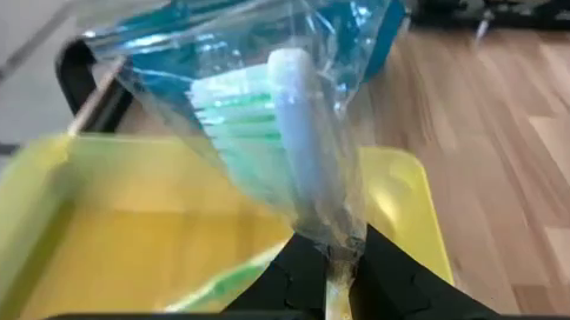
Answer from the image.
Distance of pixel column 229, row 290 from the lens? [cm] Number only.

24.0

Which one is more distant from the lens: pixel column 310, row 304 or pixel column 401, row 51?

pixel column 401, row 51

What depth would a depth sensor at the camera report for pixel column 253, row 221? [cm] Number only.

28.7

Camera-to-pixel column 408, row 201 range? [cm] Number only.

25.0

